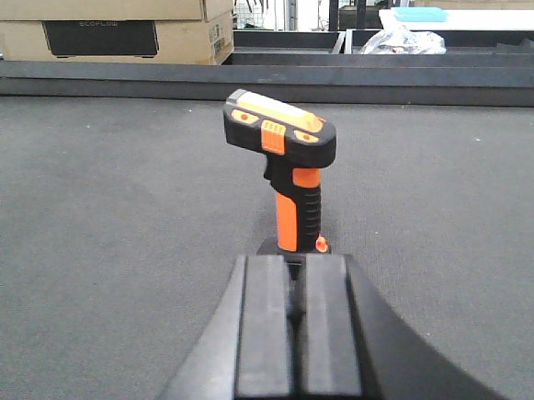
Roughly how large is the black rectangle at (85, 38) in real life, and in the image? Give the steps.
True size ≈ 23.8 cm
Edges: (47, 38), (156, 38)
Apparent size = 156 − 47 = 109 px
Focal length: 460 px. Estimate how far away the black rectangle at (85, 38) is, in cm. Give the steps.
Depth = focal length × true size ÷ apparent size = 460 × 23.8 ÷ 109 = 100.4 cm
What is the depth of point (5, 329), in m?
0.41
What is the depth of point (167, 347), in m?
0.39
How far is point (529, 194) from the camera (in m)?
0.61
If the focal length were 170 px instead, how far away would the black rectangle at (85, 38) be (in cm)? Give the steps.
Depth = focal length × true size ÷ apparent size = 170 × 23.8 ÷ 109 = 37.1 cm
